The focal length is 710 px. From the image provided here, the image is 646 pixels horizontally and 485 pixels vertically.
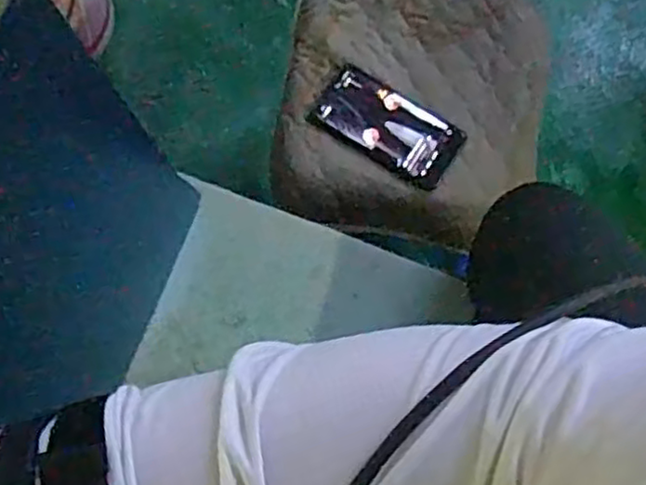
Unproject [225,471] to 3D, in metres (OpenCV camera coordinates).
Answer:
(-0.031, 0.074, 0.233)

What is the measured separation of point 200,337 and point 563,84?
1.007 metres

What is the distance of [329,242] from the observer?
0.715 m

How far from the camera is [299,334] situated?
69.9 cm

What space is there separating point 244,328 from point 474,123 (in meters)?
0.350

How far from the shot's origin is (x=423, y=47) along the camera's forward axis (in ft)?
2.740

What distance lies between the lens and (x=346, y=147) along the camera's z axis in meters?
0.798

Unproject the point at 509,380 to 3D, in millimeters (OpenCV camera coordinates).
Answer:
(61, 45, 227)

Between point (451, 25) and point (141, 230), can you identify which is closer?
point (141, 230)

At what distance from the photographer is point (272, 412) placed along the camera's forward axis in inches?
9.52

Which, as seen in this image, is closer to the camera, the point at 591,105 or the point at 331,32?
the point at 331,32

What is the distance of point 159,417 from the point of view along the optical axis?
0.251 meters

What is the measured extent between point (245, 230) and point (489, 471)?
20.76 inches

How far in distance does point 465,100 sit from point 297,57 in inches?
7.98

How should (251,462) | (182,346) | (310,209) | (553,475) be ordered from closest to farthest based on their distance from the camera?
(553,475) → (251,462) → (182,346) → (310,209)

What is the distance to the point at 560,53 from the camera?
1377 millimetres

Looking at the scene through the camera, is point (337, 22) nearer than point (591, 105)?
Yes

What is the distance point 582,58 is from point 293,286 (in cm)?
94.6

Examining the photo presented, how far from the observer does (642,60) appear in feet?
4.475

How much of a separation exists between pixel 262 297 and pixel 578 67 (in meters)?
0.962

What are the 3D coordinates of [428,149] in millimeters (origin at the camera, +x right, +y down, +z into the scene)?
(118, -104, 791)

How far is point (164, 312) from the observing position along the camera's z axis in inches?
27.82

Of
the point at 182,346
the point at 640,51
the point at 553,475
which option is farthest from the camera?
the point at 640,51
